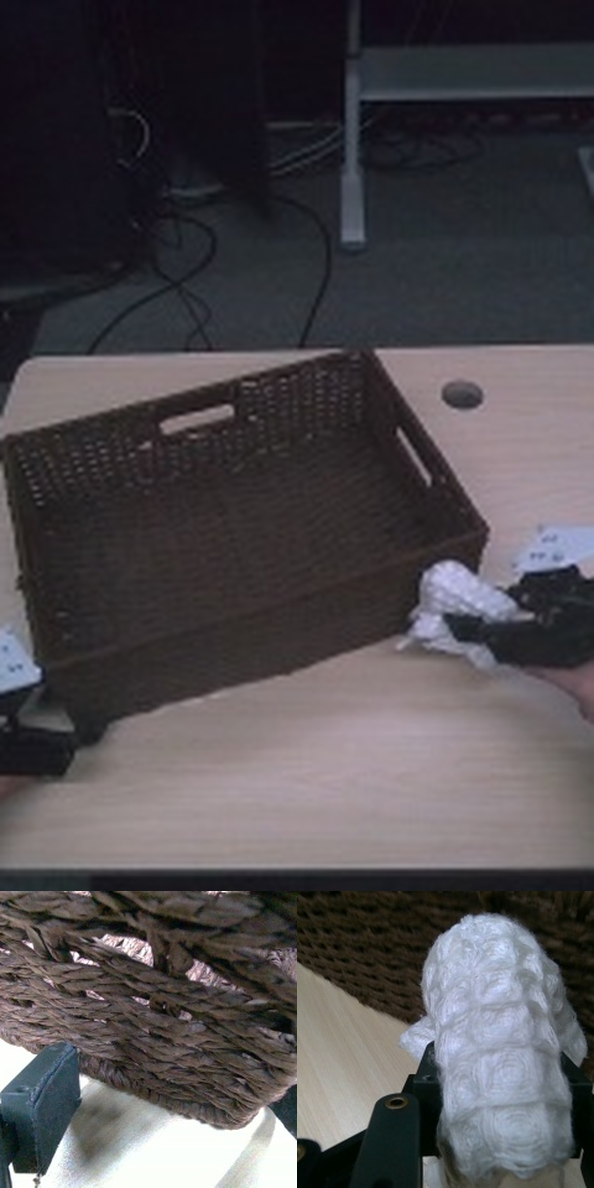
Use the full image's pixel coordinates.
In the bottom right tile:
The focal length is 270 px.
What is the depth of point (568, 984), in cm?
9.7
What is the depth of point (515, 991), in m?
0.067
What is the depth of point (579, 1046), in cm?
9.1
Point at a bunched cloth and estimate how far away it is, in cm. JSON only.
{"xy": [499, 1077], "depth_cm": 6.1}
